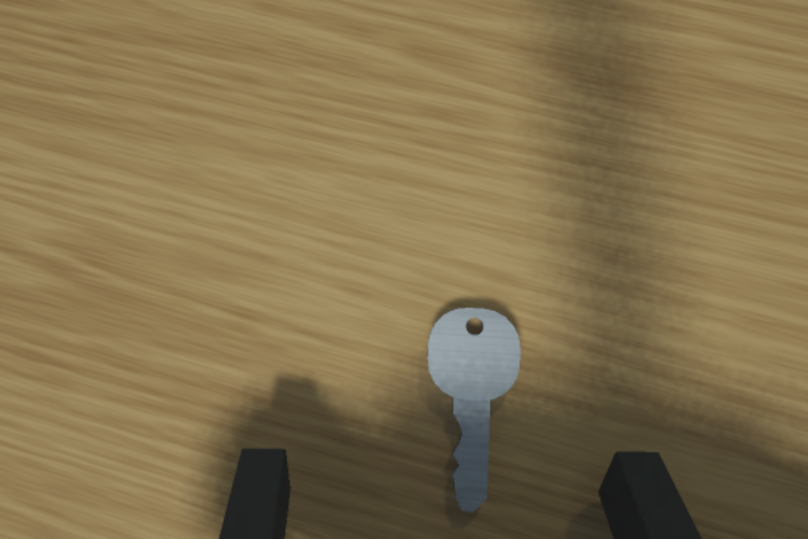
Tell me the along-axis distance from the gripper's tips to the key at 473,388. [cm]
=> Around 1.5 centimetres forward.
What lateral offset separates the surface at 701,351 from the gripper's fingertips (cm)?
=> 5.8 centimetres to the right, roughly.
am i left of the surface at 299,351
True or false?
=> False
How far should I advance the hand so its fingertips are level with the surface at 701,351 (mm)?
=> 21 millimetres from the fingertips.
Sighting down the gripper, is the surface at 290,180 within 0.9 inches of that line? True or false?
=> False
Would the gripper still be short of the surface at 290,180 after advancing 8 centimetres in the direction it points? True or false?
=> False
